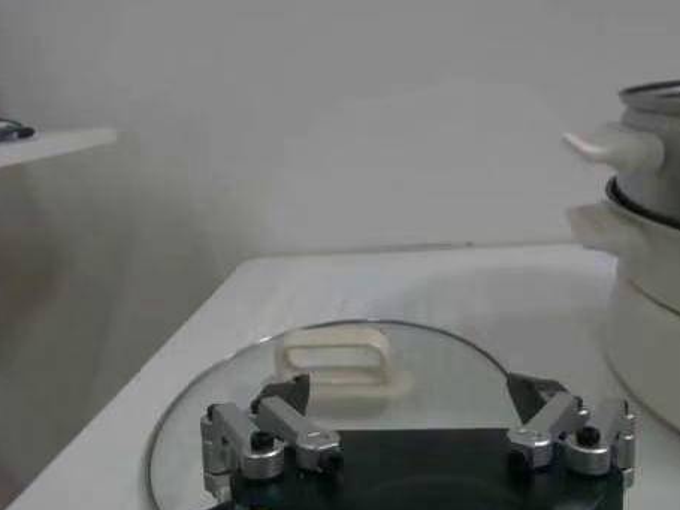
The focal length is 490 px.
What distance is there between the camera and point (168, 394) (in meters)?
0.441

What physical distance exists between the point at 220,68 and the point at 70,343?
0.534 metres

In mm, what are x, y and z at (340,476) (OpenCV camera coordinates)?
(0, 67, 147)

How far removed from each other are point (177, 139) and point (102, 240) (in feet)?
0.684

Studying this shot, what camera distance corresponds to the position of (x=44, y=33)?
2.292 feet

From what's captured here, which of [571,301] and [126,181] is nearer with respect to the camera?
[571,301]

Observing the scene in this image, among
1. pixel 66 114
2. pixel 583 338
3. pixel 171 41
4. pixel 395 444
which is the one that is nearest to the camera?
pixel 395 444

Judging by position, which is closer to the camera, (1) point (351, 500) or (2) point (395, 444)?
(1) point (351, 500)

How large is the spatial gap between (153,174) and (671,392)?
2.256ft

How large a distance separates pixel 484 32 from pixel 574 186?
0.233 meters

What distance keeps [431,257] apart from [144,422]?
0.411 meters

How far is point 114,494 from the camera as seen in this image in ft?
1.097

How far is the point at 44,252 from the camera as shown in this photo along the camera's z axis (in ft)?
2.673

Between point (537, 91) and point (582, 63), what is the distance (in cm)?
6.2

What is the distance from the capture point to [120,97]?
2.331ft

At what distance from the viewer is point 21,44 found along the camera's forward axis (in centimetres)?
71.0

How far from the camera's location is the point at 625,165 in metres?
0.286

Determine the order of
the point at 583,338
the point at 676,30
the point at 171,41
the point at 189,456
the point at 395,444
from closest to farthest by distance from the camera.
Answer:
the point at 395,444
the point at 189,456
the point at 583,338
the point at 676,30
the point at 171,41

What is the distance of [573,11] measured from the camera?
22.59 inches

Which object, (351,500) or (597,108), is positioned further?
(597,108)

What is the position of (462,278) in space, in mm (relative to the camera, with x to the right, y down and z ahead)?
(152, 30, 596)

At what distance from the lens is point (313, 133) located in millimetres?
680

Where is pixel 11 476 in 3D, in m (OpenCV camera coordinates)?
(-0.645, 0.436, 1.010)
